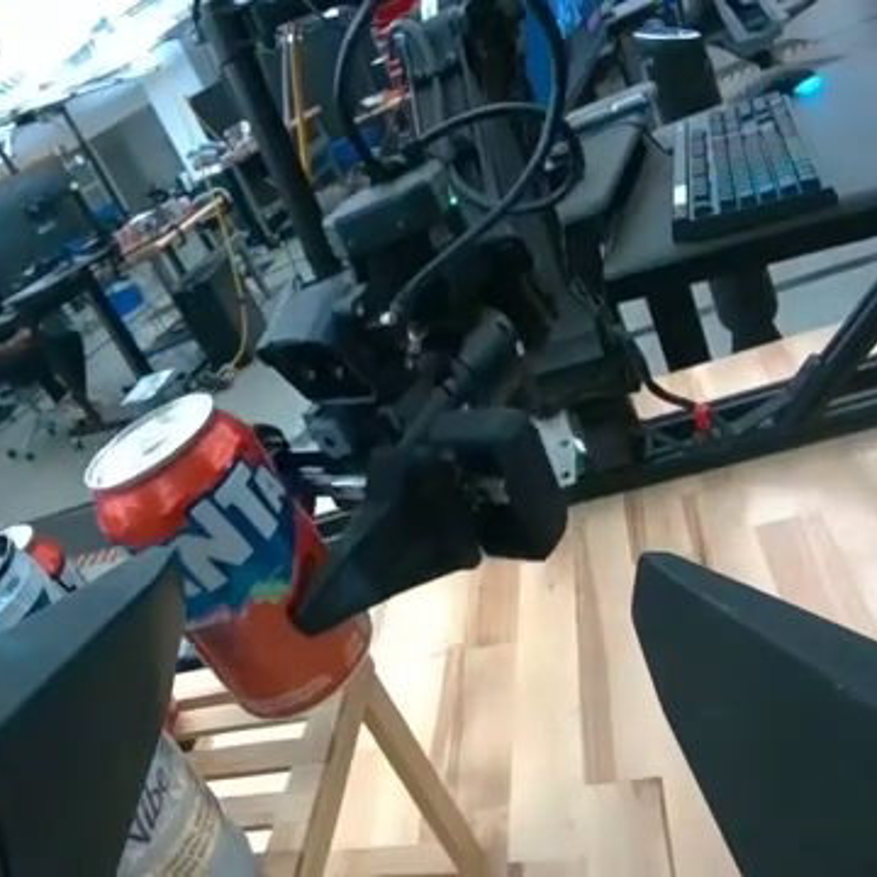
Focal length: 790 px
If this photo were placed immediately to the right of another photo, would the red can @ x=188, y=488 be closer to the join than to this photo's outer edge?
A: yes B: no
A

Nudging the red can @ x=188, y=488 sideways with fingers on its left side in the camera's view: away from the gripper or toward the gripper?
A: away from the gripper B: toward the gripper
B

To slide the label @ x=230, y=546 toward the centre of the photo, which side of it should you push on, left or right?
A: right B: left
B

